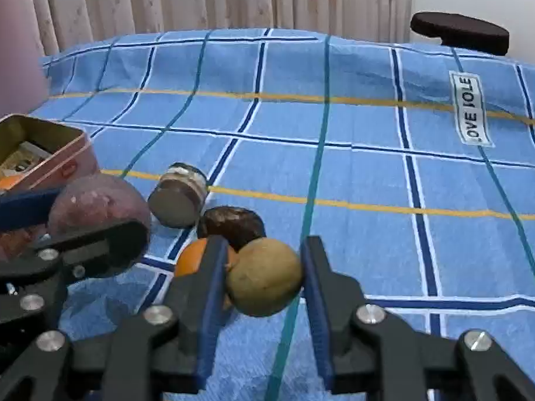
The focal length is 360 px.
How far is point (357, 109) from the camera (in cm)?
35.6
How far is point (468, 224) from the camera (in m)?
0.210
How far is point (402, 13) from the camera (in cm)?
221.0
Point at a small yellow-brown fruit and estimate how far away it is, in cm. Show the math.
Location: (263, 281)
Edges: (235, 262), (295, 295)
Span in pixels = sqrt((295 - 235)^2 + (295 - 262)^2) = 68 px
Physical span: about 2.1 cm
Distance from the camera = focal length * physical span / span in pixels = 360 * 2.1 / 68 = 11.1 cm
